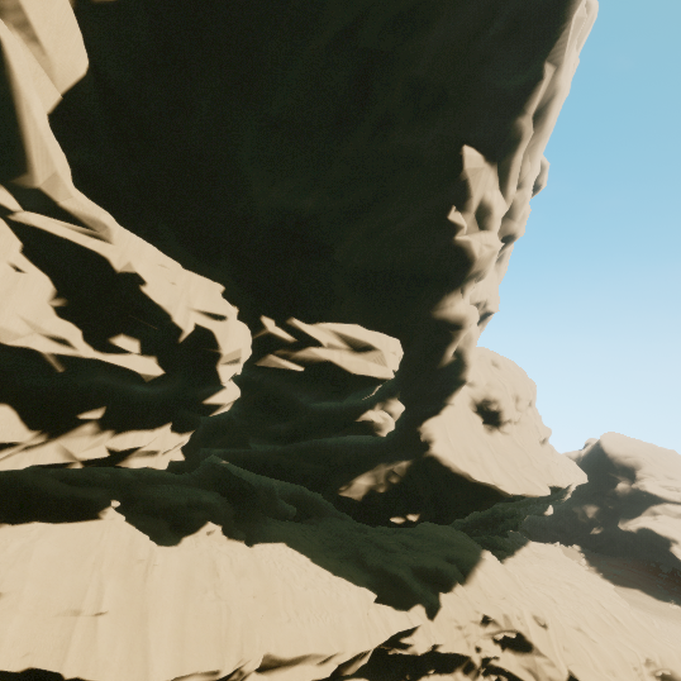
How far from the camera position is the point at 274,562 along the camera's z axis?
60.8 feet

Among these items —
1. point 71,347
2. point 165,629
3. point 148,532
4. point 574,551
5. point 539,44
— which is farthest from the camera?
point 574,551

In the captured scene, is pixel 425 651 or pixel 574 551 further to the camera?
pixel 574 551

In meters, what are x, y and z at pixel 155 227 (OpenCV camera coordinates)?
(-6.26, -3.86, 13.55)

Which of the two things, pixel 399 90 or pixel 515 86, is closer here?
pixel 399 90

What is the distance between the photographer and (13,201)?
9.21 meters

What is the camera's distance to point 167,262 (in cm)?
1214

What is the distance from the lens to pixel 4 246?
9.03 m

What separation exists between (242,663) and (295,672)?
9.55ft

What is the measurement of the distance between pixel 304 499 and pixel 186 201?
2255 cm

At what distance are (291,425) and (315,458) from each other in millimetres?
4363

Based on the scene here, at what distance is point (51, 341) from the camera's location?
9289 mm

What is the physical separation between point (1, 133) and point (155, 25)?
7.19 metres

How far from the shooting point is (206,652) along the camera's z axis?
445 inches

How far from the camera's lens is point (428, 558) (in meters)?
23.6

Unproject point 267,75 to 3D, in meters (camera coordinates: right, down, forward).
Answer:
(-2.83, -10.35, 15.19)

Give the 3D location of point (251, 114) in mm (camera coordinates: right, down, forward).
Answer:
(-3551, -9024, 15642)

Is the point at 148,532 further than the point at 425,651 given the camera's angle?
No

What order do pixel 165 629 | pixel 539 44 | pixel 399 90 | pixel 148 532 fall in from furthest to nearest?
pixel 539 44
pixel 399 90
pixel 148 532
pixel 165 629

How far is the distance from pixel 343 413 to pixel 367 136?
42.4 ft

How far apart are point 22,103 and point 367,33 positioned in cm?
1343

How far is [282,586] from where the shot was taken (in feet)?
52.9

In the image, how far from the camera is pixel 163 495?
17.3 meters
